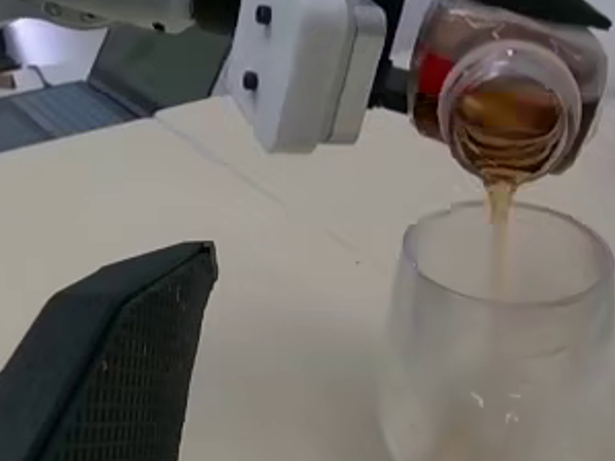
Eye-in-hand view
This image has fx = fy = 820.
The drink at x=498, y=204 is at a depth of 9.5 inches.
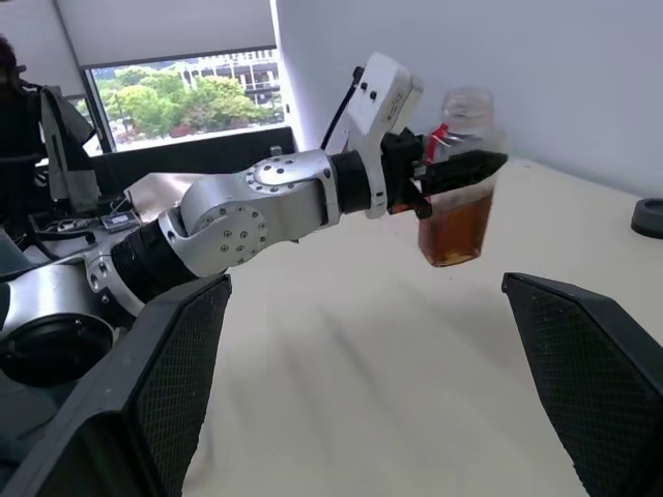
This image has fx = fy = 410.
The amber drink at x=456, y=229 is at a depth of 13.9 inches.
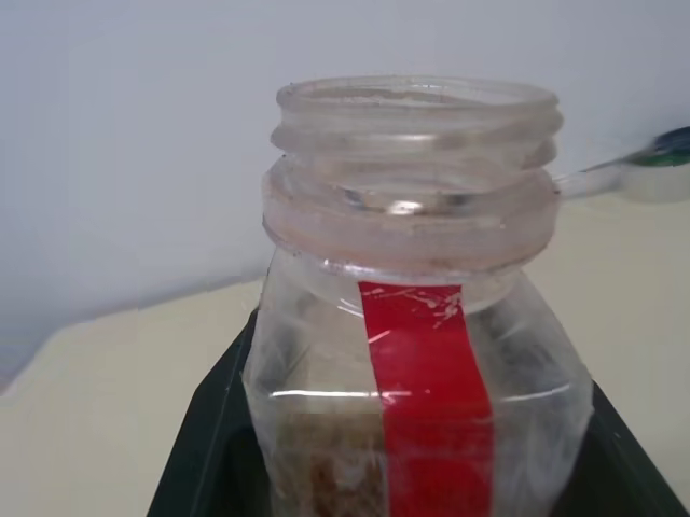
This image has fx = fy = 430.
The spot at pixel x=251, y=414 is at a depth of 2.5 inches.
